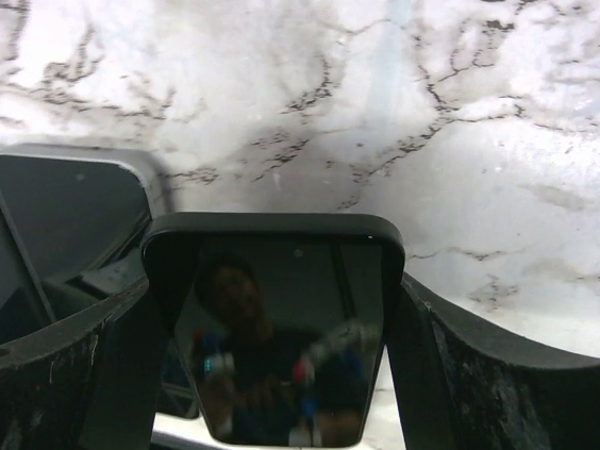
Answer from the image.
The spot at pixel (492, 148) lies at roughly 12.4cm from the camera.
The distance from the spot at pixel (103, 239) to the spot at pixel (588, 353) is 18.8cm.
The depth at the spot at pixel (588, 353) is 15.2cm.
The range from the camera to the spot at pixel (296, 254) is 10.8cm.
The spot at pixel (33, 347) has a depth from the camera of 7.9cm.
